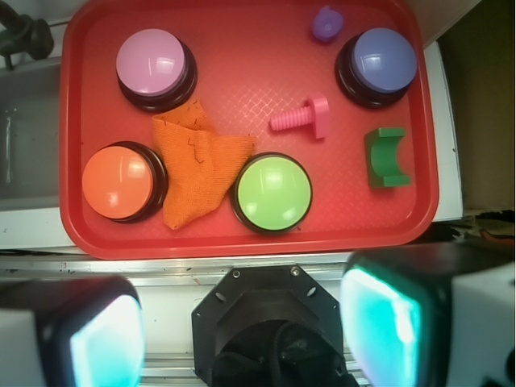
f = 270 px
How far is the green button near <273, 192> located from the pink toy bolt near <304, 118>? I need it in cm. 8.3
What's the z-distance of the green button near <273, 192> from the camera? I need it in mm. 245
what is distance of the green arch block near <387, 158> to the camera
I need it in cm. 27.3
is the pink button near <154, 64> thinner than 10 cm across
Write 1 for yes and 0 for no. 1
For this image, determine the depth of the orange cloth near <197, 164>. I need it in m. 0.243
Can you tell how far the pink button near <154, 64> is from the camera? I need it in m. 0.236
